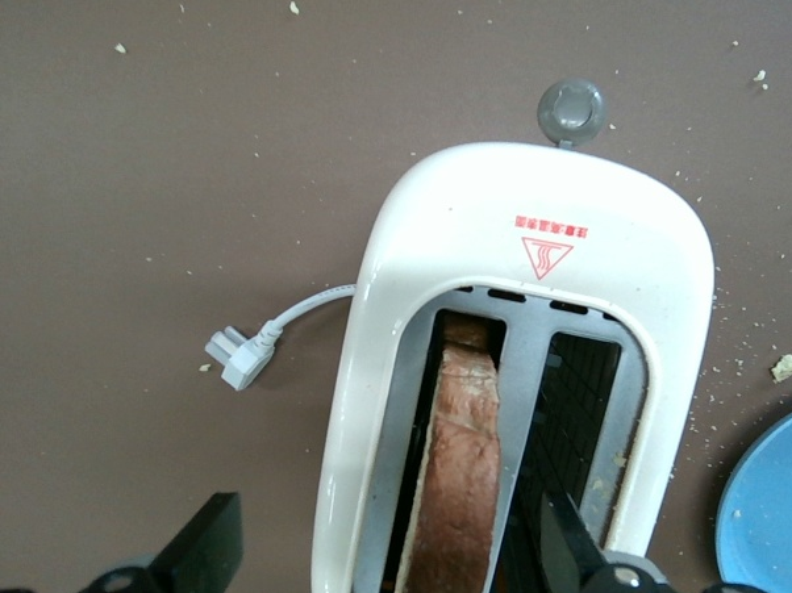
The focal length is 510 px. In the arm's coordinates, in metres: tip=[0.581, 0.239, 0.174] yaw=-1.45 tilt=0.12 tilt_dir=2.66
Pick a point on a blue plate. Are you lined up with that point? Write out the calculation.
Blue plate: pixel (779, 522)
Going straight down, the gripper lands at: (402, 465)
Gap right in the picture ≈ 0.238 m
Gap up in the picture ≈ -0.119 m
Picture right, in the arm's axes = (cos(yaw), sin(yaw)) = (cos(-1.45), sin(-1.45)) = (0.121, -0.993)
Picture up, in the arm's axes = (-sin(yaw), cos(yaw)) = (0.993, 0.121)
Move = gap right × picture right + gap up × picture up = 0.238 × (0.121, -0.993) + (-0.119) × (0.993, 0.121) = (-0.089, -0.251) m
Target = tip + move = (0.581, 0.239) + (-0.089, -0.251) = (0.492, -0.012) m
Distance to move = √((-0.089)² + (-0.251)²) = 0.266 m
Lined up (within 0.02 m)? 0.266 ≥ 0.02, so no
